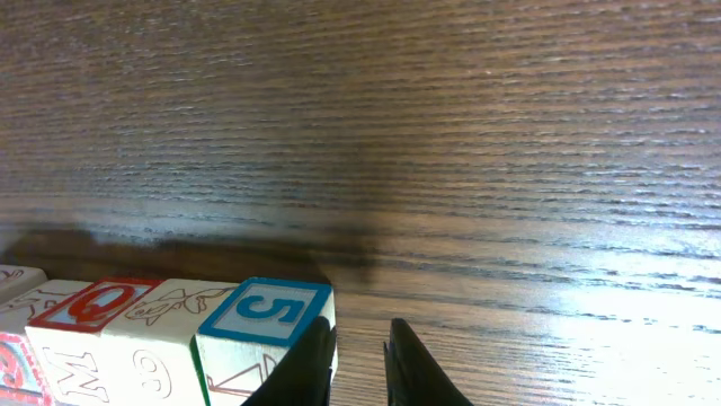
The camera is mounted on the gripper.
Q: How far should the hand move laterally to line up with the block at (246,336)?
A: Left 2.9 centimetres.
